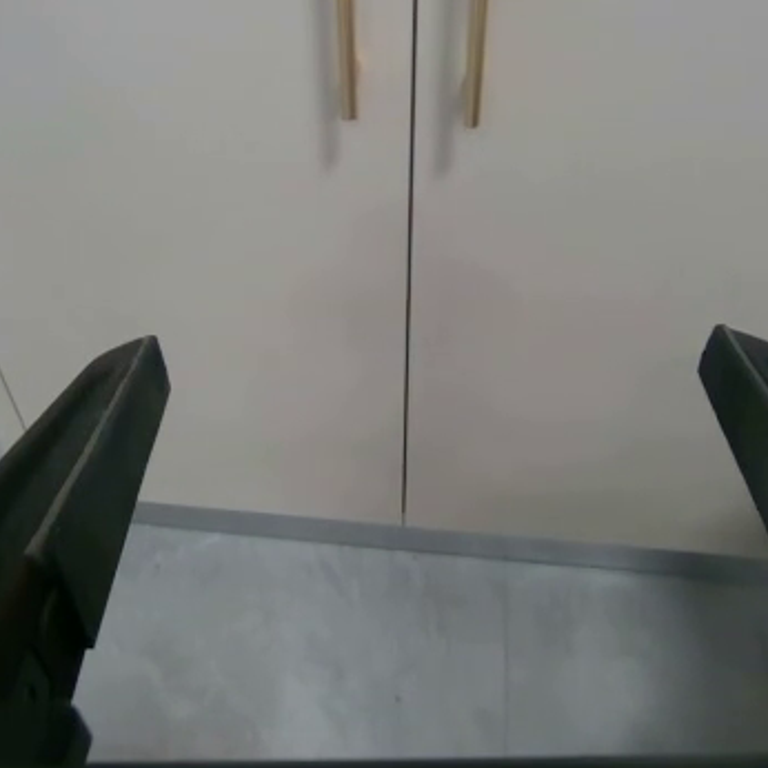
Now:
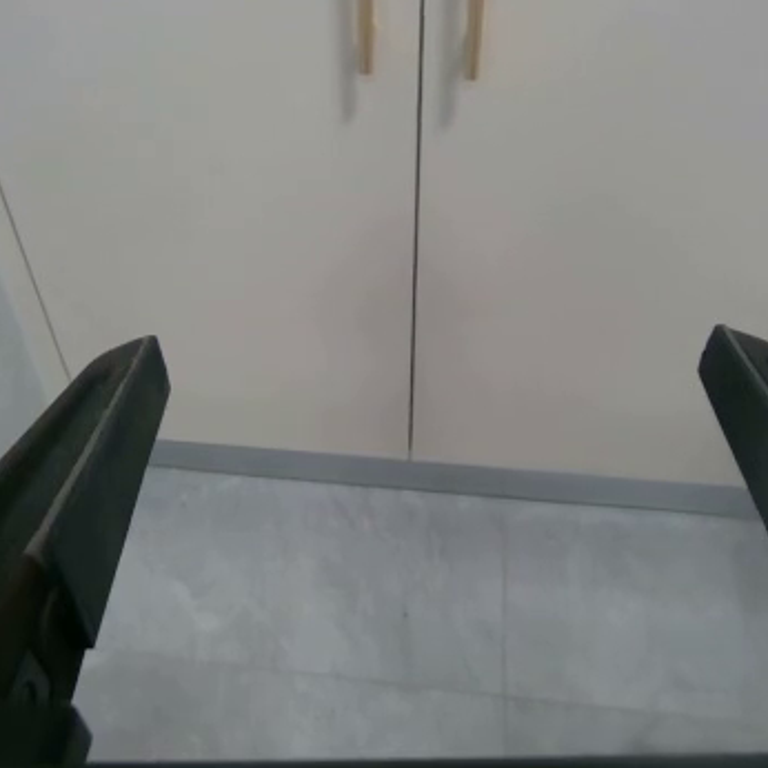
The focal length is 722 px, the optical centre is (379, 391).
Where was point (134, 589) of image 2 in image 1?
[101, 667]
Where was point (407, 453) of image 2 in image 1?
[400, 519]
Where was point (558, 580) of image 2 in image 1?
[565, 657]
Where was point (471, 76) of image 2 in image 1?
[472, 123]
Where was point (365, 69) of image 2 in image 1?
[349, 112]
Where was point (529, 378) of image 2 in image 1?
[535, 445]
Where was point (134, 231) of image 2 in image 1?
[91, 287]
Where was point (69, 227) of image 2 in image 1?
[19, 282]
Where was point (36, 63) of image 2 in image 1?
out of view
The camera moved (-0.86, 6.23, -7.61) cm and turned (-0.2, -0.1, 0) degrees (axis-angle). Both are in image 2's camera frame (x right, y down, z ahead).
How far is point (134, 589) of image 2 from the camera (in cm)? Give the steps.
In image 1: (101, 667)
Lens distortion: small
With the camera's turn undone = (101, 667) rotated by (0.2, 0.1, 0) degrees = (103, 664)
Disparity in y = 664 - 589 = 75 px
Pixels from centre = 664 - 391 = 273 px
Depth = (focal length * move down - pixels from centre * move ahead) / disparity = (722 * 6.23 - 273 * (-7.61)) / 75 = (4498.06 - (-2077.53)) / 75 = 6575.59 / 75 = 87.7 cm
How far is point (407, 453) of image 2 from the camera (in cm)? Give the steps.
In image 1: (400, 519)
Lens distortion: small
With the camera's turn undone = (400, 519) rotated by (0.2, 0.1, 0) degrees = (401, 516)
Disparity in y = 516 - 453 = 63 px
Pixels from centre = 516 - 391 = 125 px
Depth = (focal length * move down - pixels from centre * move ahead) / disparity = (722 * 6.23 - 125 * (-7.61)) / 63 = (4498.06 - (-951.25)) / 63 = 5449.31 / 63 = 86.5 cm
